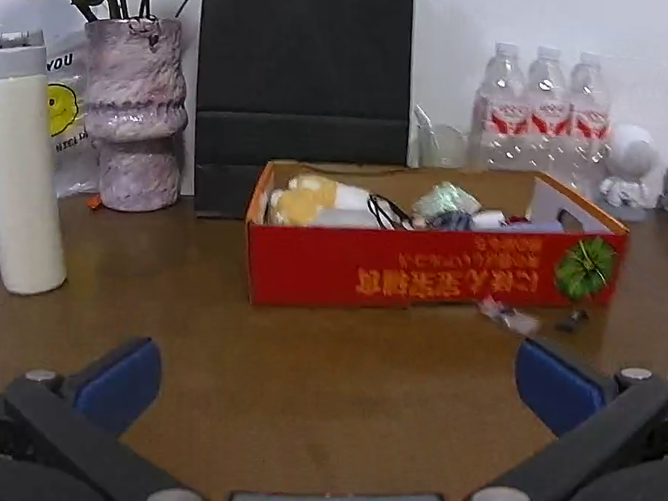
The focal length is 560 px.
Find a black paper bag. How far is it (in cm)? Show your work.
Position in the image: (303, 45)
Edge pixels: (197, 79), (409, 87)
Span in pixels = √((409 − 197)² + (87 − 79)²) = 212 px
True span ≈ 24.8 cm
Depth = focal length × true span ÷ span in pixels = 560 × 24.8 ÷ 212 = 65.5 cm
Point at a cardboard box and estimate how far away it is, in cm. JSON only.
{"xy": [295, 264], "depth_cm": 43.8}
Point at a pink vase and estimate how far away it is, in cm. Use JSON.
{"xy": [137, 113], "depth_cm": 62.9}
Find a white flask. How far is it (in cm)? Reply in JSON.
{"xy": [13, 89], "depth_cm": 38.7}
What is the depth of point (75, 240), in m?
0.568
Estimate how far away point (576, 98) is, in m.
0.716
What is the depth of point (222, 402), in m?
0.324
